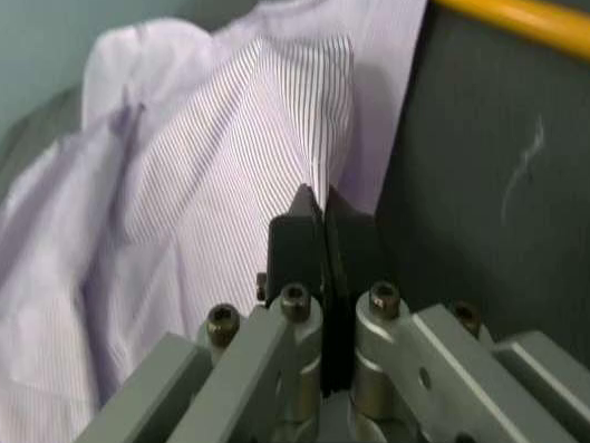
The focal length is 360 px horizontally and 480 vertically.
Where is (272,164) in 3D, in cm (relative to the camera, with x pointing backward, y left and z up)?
(-18.4, 1.1, 2.2)

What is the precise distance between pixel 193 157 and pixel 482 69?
0.16 m

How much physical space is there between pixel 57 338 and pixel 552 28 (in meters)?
0.28

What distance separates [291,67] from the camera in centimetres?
17.7

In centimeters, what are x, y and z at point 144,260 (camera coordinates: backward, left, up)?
(-22.5, 9.5, -1.8)

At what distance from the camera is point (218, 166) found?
0.21 metres

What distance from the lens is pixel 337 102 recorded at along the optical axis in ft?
0.56

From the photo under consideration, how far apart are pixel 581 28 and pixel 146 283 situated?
234 mm

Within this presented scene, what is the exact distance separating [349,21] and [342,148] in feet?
0.29

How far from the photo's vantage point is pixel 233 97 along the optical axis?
208 mm

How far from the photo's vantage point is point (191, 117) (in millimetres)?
224

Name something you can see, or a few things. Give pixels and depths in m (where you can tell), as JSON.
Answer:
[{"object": "shirt", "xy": [173, 232], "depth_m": 0.221}, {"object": "hanger bar", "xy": [540, 21]}]

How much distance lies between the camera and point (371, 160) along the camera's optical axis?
18.8 centimetres

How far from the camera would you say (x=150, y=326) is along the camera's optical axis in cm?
20.6

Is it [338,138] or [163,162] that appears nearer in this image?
[338,138]

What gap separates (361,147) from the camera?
0.626ft
